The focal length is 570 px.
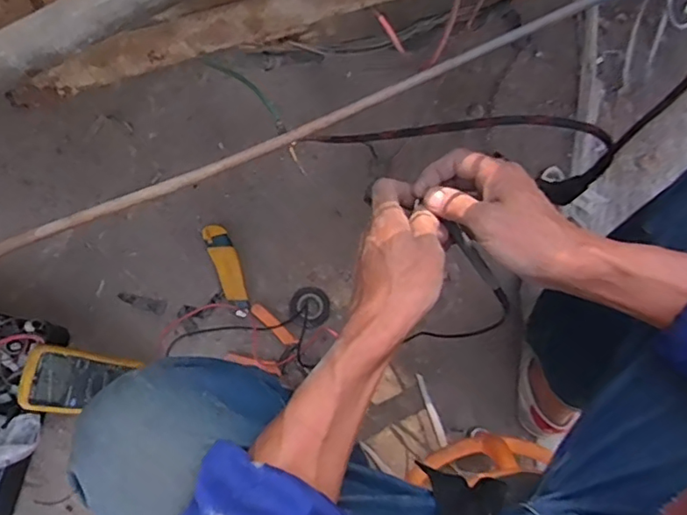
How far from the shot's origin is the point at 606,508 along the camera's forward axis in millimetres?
501

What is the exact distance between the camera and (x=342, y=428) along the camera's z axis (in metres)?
0.40

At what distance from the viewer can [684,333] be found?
1.340ft

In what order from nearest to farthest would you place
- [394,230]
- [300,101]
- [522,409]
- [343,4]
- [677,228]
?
[343,4] → [394,230] → [677,228] → [522,409] → [300,101]

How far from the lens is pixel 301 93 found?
39.34 inches

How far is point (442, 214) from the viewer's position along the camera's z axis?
48.2 centimetres

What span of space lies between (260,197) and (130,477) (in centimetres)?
61.0

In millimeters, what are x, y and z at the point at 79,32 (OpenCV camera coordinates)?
(-131, -111, 274)

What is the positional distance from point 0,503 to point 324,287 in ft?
1.86

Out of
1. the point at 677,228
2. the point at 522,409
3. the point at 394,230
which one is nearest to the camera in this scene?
the point at 394,230

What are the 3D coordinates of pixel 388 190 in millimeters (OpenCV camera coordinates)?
(38, -56, 481)

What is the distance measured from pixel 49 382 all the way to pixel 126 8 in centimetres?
62.7

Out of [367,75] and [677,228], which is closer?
[677,228]

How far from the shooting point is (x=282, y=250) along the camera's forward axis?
0.93m

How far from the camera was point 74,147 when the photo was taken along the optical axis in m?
0.96

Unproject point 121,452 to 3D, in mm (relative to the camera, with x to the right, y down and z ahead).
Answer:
(-160, 141, 402)

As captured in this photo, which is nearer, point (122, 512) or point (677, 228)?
point (122, 512)

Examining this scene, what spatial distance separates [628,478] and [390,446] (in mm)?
413

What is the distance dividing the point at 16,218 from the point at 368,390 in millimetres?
754

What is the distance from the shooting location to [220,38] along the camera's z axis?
376 mm

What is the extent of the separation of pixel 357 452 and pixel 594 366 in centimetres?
32.8

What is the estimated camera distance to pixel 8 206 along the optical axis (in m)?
0.91

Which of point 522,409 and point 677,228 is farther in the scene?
point 522,409
